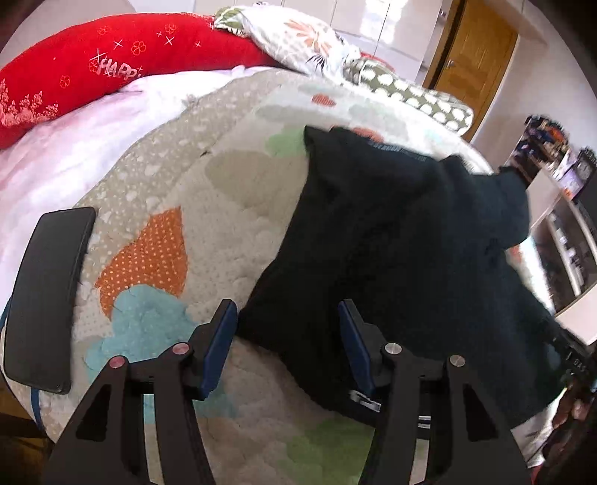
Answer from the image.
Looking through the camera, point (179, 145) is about 9in away.
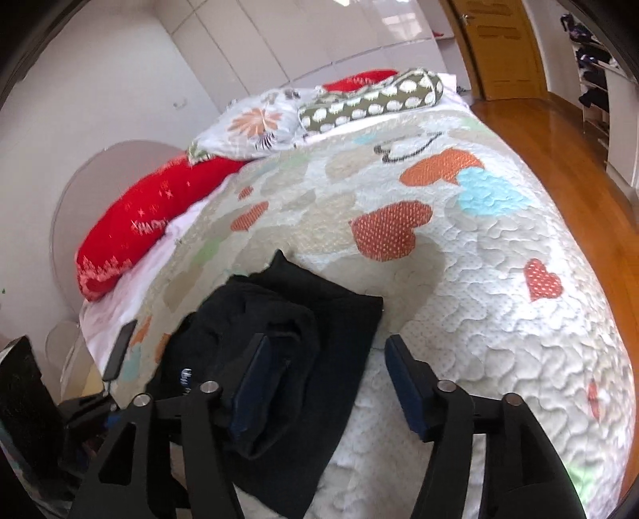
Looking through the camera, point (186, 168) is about 28in away.
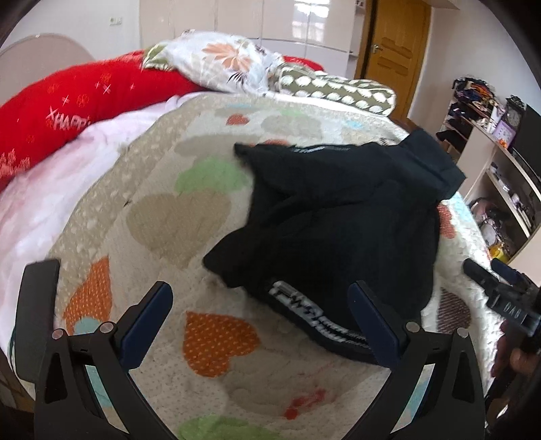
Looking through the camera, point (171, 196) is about 10in away.
